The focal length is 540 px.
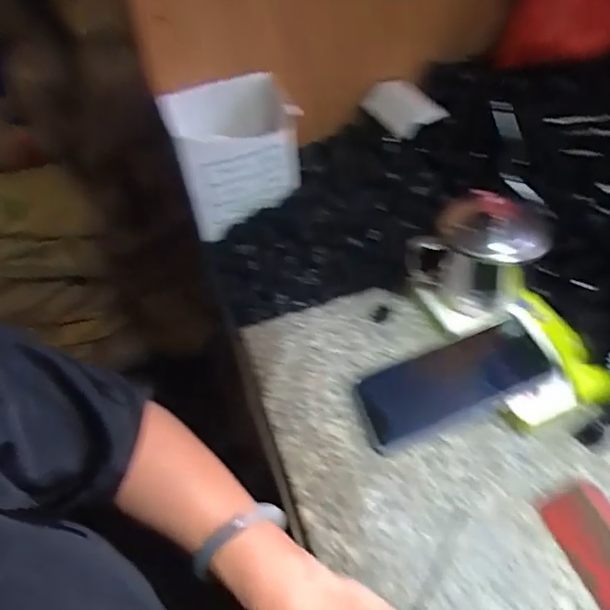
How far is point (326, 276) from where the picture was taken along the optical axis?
562mm

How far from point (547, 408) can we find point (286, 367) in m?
0.222

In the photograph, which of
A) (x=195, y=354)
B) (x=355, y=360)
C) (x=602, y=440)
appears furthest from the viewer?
(x=195, y=354)

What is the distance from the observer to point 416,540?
15.35 inches

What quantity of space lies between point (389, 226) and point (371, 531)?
0.940ft

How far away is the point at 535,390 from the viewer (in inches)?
16.94

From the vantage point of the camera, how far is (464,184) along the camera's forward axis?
0.571 metres

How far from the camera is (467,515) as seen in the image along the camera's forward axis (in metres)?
0.396

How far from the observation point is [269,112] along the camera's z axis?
1.806 ft

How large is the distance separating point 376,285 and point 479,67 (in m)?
0.306

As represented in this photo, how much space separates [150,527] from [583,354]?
1.205 ft

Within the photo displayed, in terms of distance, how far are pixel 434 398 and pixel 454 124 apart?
12.00 inches

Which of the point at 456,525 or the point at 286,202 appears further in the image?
the point at 286,202

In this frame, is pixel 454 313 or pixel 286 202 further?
pixel 286 202

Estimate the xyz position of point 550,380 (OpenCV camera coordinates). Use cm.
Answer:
(19.5, 6.0, 43.0)

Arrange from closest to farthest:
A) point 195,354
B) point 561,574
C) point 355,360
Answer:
point 561,574, point 355,360, point 195,354

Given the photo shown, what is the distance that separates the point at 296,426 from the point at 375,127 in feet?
1.238

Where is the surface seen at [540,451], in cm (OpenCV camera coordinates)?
(18.5, 11.5, 42.7)

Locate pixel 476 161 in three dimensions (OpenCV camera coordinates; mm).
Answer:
(177, -148, 558)

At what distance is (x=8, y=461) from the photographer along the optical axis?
302 millimetres

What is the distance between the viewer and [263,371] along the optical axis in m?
0.498

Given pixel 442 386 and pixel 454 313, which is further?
pixel 454 313

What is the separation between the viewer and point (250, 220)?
608 millimetres
